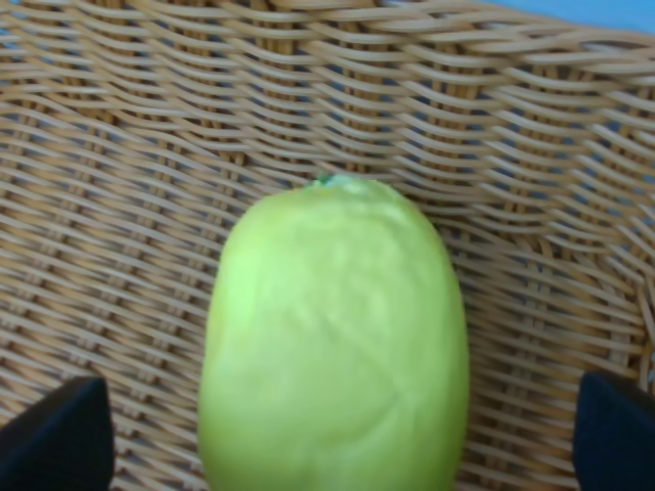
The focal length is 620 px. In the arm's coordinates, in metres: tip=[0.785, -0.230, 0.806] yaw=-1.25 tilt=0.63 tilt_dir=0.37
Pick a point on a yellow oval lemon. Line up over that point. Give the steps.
Yellow oval lemon: at (336, 349)
Where the gripper would land: (350, 407)
Offset right in the picture ≈ -0.003 m
Offset up in the picture ≈ 0.011 m
Picture right, in the arm's axes = (cos(yaw), sin(yaw)) = (cos(-1.25), sin(-1.25)) = (0.315, -0.949)
Picture up, in the arm's axes = (-sin(yaw), cos(yaw)) = (0.949, 0.315)
Move = offset right × picture right + offset up × picture up = -0.003 × (0.315, -0.949) + 0.011 × (0.949, 0.315) = (0.009, 0.006) m
Target = tip + move = (0.785, -0.230) + (0.009, 0.006) = (0.794, -0.224) m
Length of the move = √(0.009² + 0.006²) = 0.011 m
Lined up to begin with (within 0.02 m)? 0.011 < 0.02, so yes
